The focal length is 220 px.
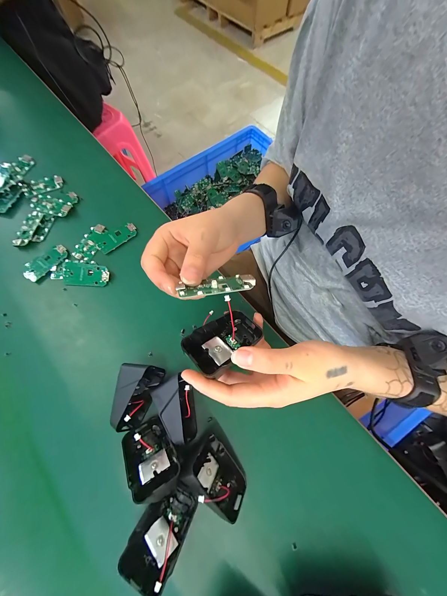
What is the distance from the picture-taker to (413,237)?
0.173 m

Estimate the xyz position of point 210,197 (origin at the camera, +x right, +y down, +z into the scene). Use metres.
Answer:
(-0.044, -0.352, 0.764)

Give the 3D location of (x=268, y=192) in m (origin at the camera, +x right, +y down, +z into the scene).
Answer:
(0.061, -0.141, 0.292)

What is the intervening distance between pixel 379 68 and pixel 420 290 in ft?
0.568

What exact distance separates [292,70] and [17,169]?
46.7 centimetres

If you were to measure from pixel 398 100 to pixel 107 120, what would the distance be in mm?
1044

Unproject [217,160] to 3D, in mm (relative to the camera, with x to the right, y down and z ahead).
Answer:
(-22, -514, 816)

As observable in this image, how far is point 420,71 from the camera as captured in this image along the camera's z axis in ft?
0.449

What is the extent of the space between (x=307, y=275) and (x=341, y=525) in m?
0.310

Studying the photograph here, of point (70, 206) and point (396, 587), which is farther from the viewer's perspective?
point (70, 206)

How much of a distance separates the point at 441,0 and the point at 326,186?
0.116 metres

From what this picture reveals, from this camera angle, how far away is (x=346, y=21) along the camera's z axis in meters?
0.163

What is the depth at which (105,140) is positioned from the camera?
2.770 ft

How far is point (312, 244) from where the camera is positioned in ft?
1.093

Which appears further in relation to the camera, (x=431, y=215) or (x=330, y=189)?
(x=330, y=189)

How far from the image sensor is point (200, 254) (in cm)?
18.4

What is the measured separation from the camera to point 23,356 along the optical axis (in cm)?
27.7

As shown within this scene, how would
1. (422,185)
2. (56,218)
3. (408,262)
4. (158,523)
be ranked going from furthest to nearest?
(56,218), (158,523), (408,262), (422,185)

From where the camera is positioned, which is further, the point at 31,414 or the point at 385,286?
the point at 31,414

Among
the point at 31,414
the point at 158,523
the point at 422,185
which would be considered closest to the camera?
the point at 422,185

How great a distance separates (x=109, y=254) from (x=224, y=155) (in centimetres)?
70.5

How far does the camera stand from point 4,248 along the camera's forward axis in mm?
343

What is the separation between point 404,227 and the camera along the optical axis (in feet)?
0.587
